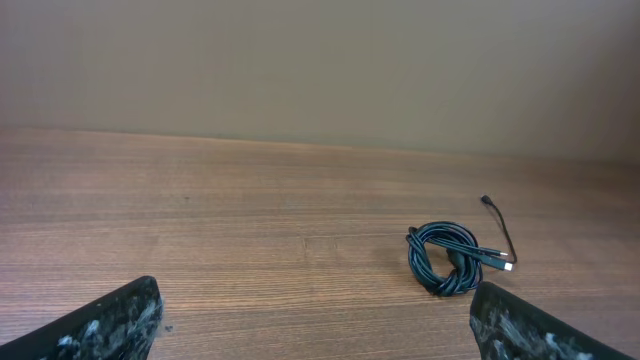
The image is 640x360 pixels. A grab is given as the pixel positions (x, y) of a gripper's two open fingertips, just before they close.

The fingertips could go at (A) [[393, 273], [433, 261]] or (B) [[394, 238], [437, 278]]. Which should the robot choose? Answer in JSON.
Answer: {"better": "A", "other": "slips"}

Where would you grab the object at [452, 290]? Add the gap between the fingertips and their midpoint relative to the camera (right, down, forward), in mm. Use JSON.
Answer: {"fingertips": [[385, 246], [445, 268]], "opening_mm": 69, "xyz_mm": [107, 87, 368]}

